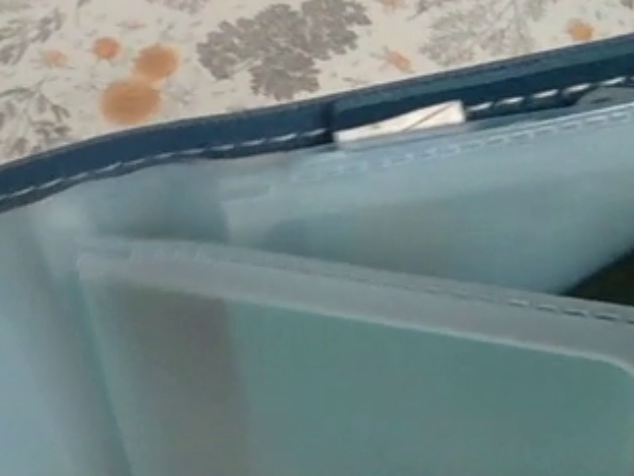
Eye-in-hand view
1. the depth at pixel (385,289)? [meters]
0.08 meters
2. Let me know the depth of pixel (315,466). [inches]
4 inches
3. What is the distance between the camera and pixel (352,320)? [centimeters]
8 centimeters
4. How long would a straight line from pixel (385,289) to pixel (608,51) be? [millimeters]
30 millimeters
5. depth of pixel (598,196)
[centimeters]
9 centimeters
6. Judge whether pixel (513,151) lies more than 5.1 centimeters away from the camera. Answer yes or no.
Yes
